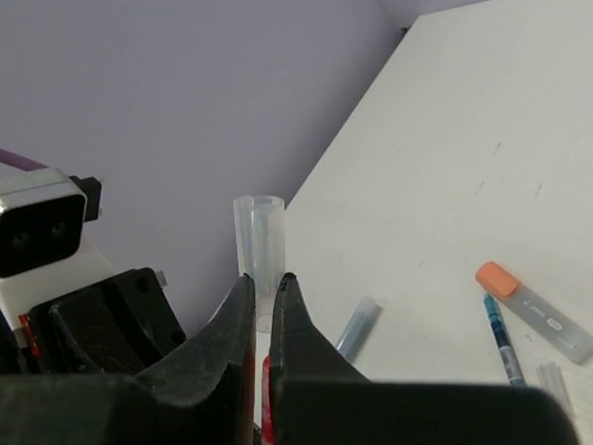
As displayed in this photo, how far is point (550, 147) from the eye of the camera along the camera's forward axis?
1.652ft

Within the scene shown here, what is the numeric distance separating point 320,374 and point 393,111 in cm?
69.1

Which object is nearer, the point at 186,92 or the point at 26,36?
the point at 26,36

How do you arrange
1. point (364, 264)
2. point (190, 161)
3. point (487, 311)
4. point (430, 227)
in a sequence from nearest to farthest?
1. point (487, 311)
2. point (430, 227)
3. point (364, 264)
4. point (190, 161)

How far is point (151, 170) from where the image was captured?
2.280ft

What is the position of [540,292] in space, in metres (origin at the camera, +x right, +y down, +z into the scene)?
(0.205, 0.059, 0.421)

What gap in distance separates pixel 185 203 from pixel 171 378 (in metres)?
0.67

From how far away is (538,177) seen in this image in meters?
0.49

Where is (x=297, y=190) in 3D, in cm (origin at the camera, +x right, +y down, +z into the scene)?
(0.2, -5.2, 82.9)

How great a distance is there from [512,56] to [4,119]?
0.62 m

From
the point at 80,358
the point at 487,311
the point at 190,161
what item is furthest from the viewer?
the point at 190,161

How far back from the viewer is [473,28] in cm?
71.8

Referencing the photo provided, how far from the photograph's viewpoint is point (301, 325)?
0.342 feet

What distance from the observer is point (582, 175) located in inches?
18.13

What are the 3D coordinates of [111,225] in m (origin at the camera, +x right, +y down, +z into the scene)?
(-0.252, 0.004, 0.676)

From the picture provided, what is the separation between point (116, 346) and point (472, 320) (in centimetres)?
33.1

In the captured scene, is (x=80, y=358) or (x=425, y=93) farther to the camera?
(x=425, y=93)

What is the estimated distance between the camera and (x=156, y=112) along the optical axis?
68.7cm

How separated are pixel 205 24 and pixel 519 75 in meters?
0.42

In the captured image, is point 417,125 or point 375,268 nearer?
point 375,268

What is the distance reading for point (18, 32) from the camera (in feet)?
1.92

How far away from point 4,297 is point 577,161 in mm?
478

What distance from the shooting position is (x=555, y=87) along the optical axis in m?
0.55
